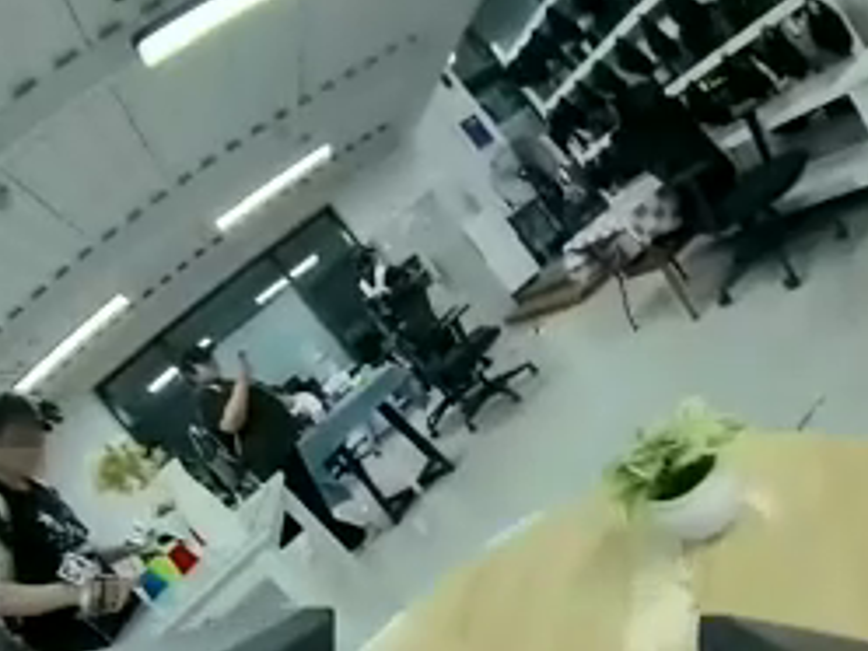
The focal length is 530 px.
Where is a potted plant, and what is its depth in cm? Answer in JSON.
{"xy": [673, 477], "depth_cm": 30.0}
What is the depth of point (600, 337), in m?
3.438
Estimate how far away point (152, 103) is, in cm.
265.8
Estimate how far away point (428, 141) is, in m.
4.628
